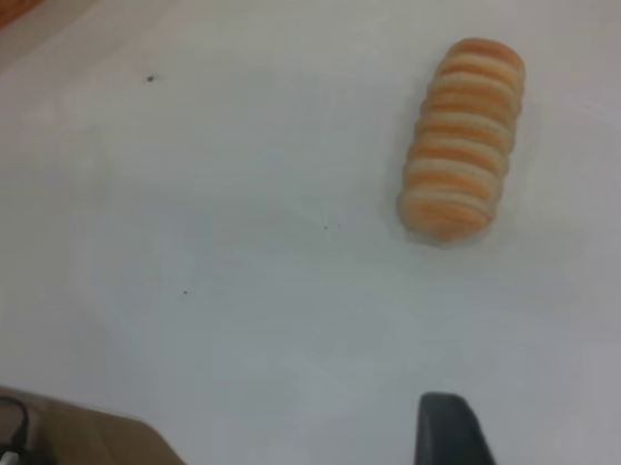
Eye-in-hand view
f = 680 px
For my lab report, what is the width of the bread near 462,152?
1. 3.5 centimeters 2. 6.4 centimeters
2.
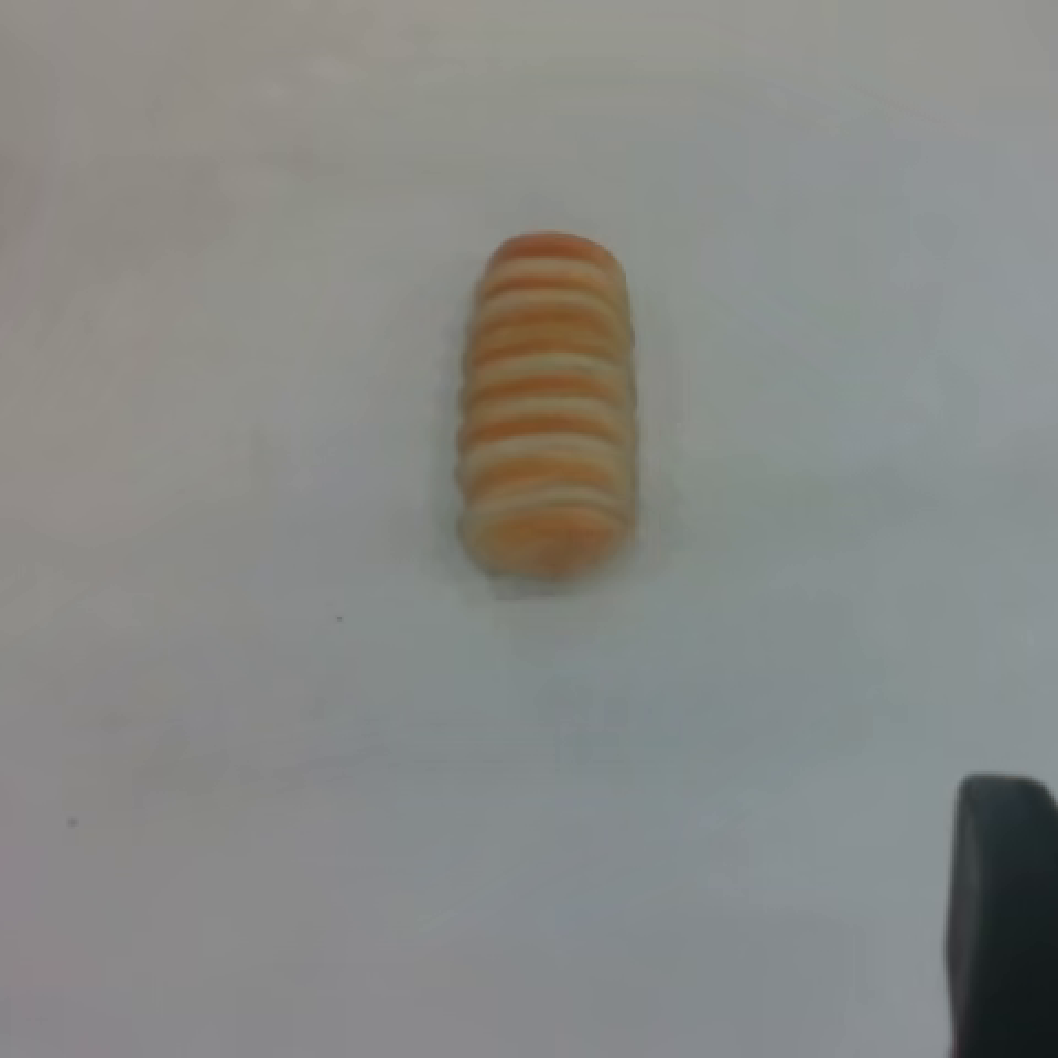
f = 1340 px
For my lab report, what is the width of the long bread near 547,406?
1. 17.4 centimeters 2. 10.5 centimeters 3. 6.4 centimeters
3.
